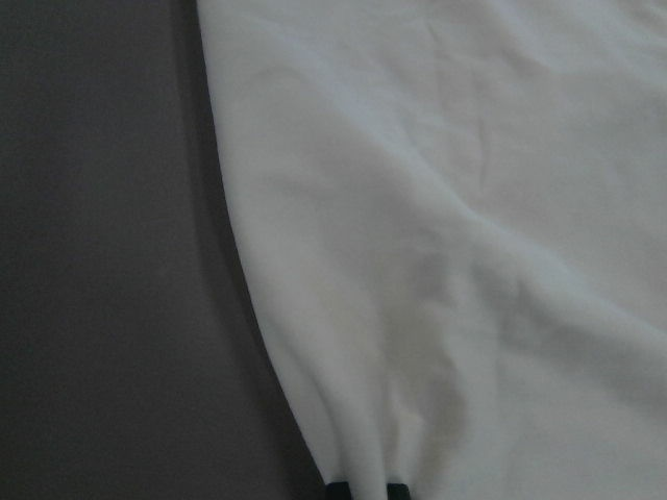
Quick one: depth of pixel [39, 232]?
(A) 24.0 cm
(B) 5.7 cm
(C) 14.8 cm
(D) 9.2 cm
C
Along the viewing direction, how far away is pixel [22, 149]?
(A) 7.3 cm
(B) 3.6 cm
(C) 15.1 cm
(D) 31.0 cm
C
I want to know how far pixel [371, 425] is from the camera.
(A) 5.7 cm
(B) 14.8 cm
(C) 9.2 cm
(D) 3.6 cm
B
